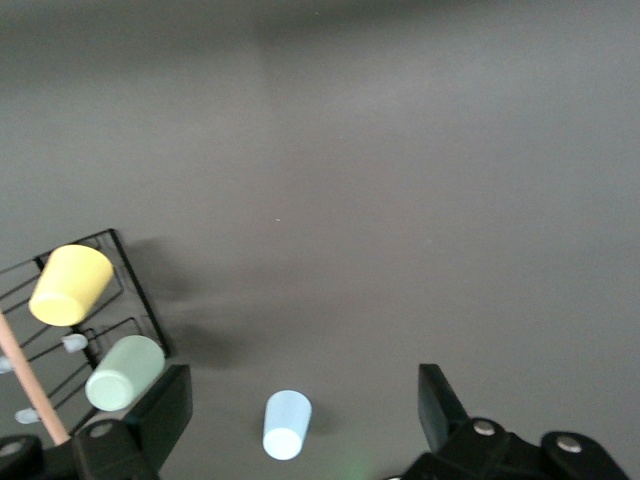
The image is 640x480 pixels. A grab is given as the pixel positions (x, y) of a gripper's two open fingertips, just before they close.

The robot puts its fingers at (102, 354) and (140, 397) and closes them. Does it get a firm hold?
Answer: Yes

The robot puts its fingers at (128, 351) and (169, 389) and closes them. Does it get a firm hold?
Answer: No

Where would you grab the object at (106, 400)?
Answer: [[94, 358], [144, 395]]

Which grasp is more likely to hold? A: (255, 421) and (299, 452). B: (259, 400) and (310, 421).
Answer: A

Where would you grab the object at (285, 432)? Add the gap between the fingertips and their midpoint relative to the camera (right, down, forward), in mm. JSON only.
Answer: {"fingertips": [[259, 426], [310, 433]], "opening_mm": 81, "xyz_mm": [-59, 294, 600]}

